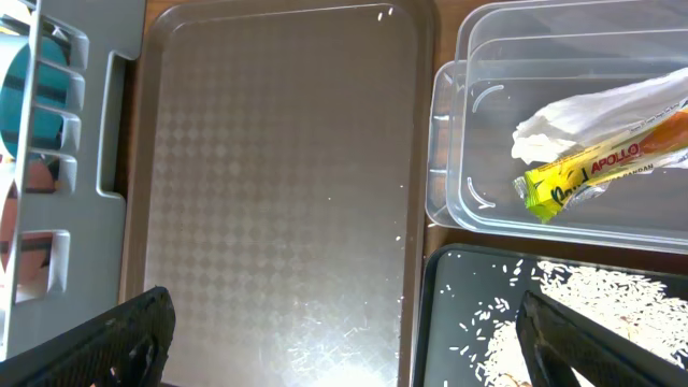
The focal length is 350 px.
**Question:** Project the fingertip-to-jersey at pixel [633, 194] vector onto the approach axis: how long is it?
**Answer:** no jersey visible

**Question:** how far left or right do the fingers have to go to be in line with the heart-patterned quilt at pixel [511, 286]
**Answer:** not visible

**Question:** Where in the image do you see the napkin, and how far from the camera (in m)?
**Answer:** [569, 108], 0.257 m

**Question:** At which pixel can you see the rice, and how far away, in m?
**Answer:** [602, 290], 0.262 m

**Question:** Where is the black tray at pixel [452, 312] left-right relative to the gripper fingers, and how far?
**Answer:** right by 0.092 m

